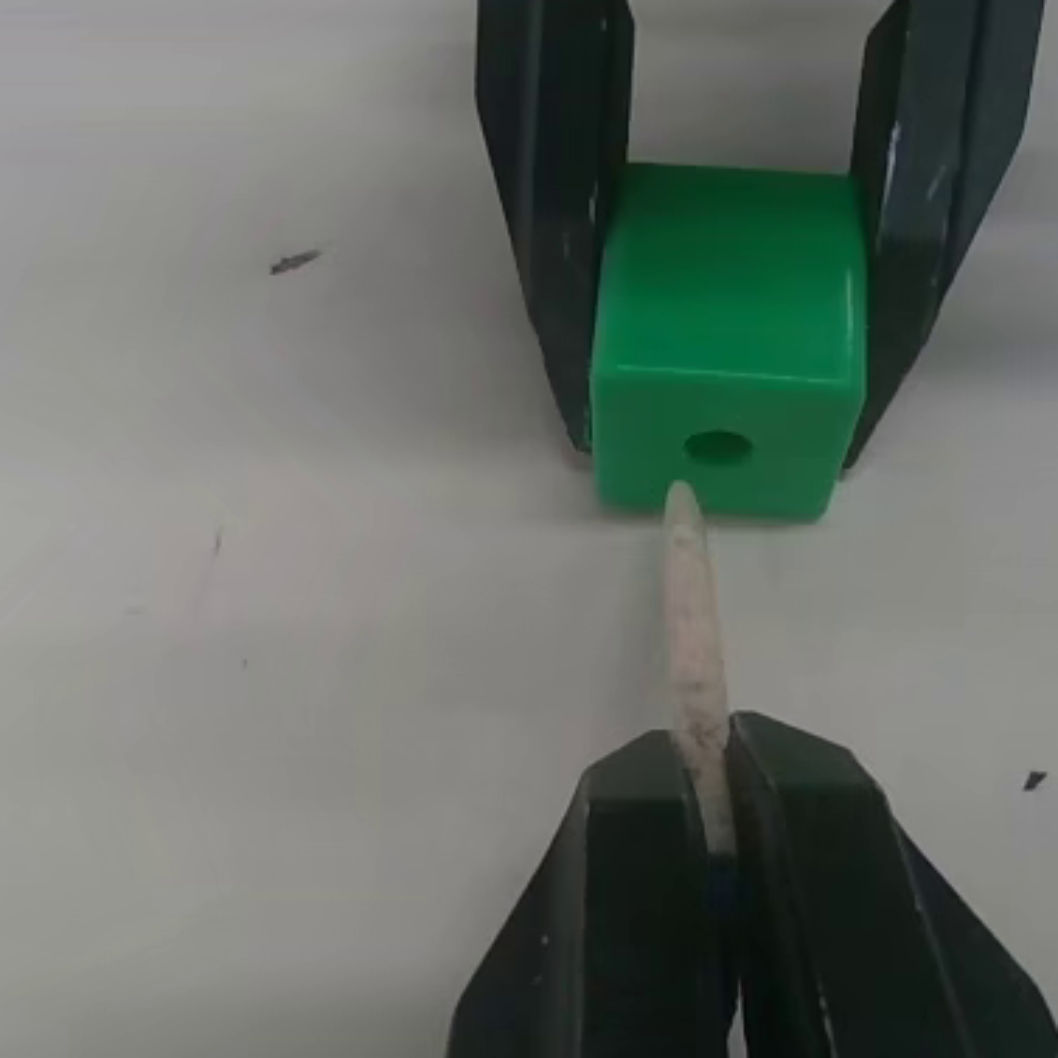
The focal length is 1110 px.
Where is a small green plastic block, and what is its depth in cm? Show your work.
Position in the image: (733, 273)
Edges: (720, 511), (741, 170)
Apparent size = √((741 - 720)² + (511 - 170)²) = 342 px
Real size ≈ 3.6 cm
Depth = focal length × real size / apparent size = 1110 × 3.6 / 342 = 11.7 cm
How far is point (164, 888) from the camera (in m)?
0.114
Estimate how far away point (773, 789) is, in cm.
7.8
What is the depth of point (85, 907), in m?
0.113
